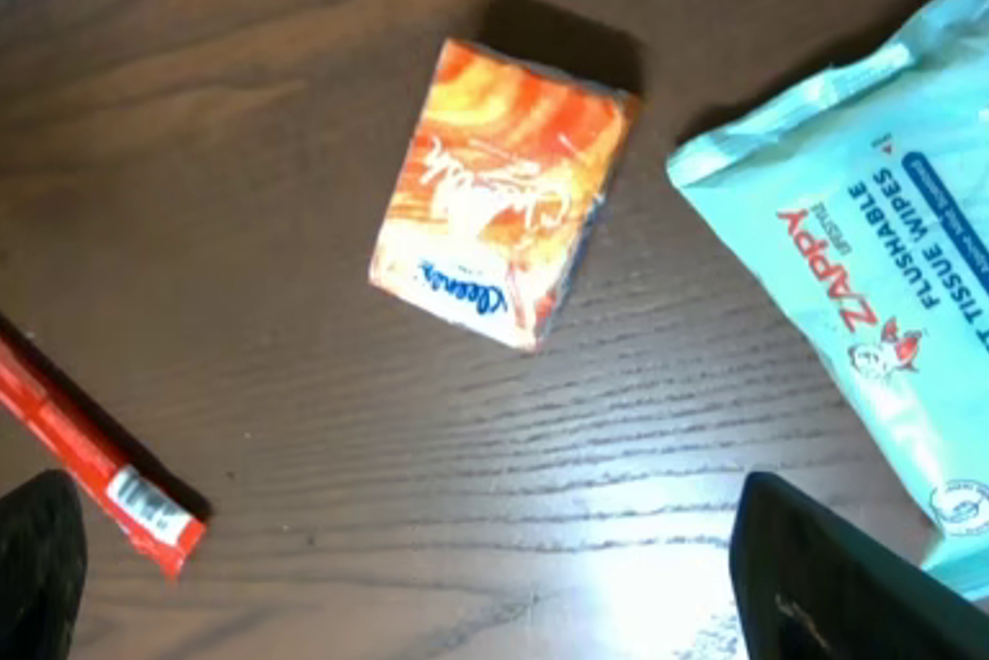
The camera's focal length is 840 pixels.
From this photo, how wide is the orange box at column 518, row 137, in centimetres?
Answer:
5.2cm
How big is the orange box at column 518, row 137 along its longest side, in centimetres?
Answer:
7.3cm
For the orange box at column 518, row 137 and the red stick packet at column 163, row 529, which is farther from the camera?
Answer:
the red stick packet
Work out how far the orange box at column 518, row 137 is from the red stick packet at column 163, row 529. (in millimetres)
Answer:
211mm
